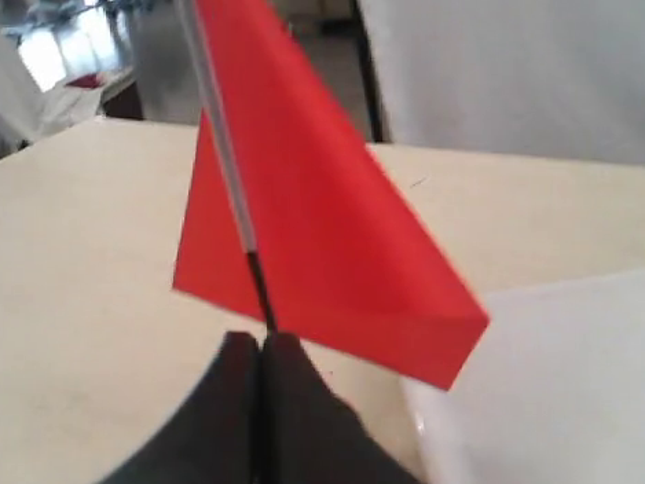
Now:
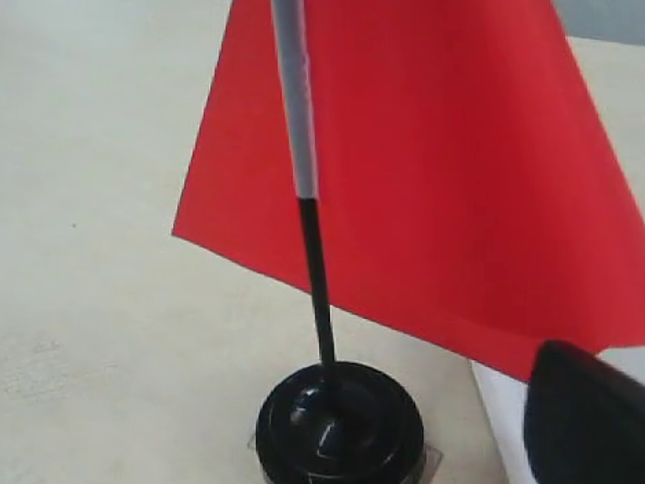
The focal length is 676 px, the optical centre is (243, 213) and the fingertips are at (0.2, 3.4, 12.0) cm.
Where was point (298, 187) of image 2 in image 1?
[244, 246]
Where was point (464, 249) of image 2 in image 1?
[343, 272]
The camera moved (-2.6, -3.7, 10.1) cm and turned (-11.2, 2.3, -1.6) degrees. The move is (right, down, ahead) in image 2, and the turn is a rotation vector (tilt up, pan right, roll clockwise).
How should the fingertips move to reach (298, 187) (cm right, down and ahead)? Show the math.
Match in image 1: (244, 246)
Lens distortion: small
Corrected for the turn = (244, 246) rotated by (11.2, -2.3, 1.6) degrees = (218, 113)
Parallax in x = 218 − 298 = -80 px
Pixels from centre = 218 − 243 = -25 px
Depth = (focal length × move right − pixels from centre × move ahead) / parallax = (676 × (-2.6) − (-25) × 10.1) / (-80) = (-1757.6 − (-252.5)) / (-80) = -1505.1 / (-80) = 18.8 cm
Right of the camera = (x − centre x) × depth / focal length = (298 − 243) × 18.8 / 676 = 1.5 cm
Down from the camera = (y − centre y) × depth / focal length = (187 − 213) × 18.8 / 676 = -0.7 cm
From the fingertips = (right, down, depth) − fingertips = (1.5, -0.7, 18.8) − (0.2, 3.4, 12.0) = (1.3, -4.1, 6.8) cm
Between the fingers? no
